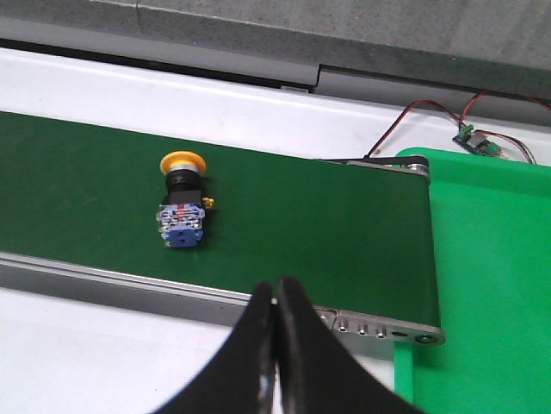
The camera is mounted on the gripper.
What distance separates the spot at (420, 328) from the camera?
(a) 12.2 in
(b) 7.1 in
a
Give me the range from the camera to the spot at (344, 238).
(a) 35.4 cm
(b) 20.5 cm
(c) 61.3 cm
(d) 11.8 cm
a
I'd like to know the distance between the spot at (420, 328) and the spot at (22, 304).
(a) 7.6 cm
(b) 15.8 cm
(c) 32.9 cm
c
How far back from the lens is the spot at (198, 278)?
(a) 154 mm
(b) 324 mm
b
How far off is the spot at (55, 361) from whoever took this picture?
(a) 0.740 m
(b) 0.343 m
b
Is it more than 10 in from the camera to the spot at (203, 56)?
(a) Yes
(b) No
a
